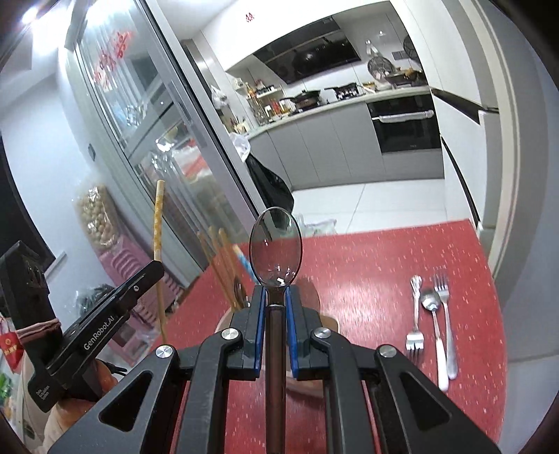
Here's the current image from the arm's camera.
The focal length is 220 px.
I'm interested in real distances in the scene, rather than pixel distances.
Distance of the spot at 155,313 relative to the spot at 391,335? 1517 millimetres or so.
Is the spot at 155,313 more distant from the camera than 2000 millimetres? Nope
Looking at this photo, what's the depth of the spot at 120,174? Roughly 888 millimetres from the viewpoint.
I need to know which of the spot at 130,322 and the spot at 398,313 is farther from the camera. The spot at 130,322 sits farther back.
